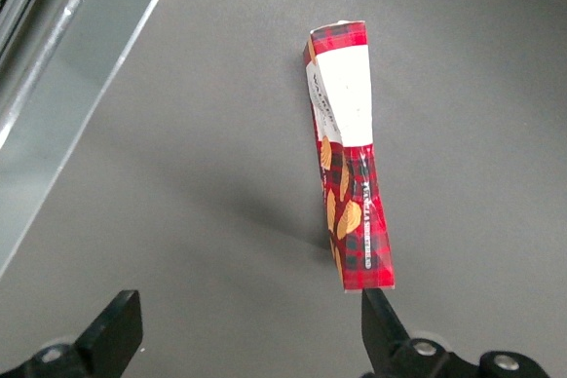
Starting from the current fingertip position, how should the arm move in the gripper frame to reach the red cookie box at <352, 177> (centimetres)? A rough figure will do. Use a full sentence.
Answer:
From the current fingertip position, the red cookie box at <352, 177> is reached by moving 7 centimeters right, 3 centimeters up and 14 centimeters forward.
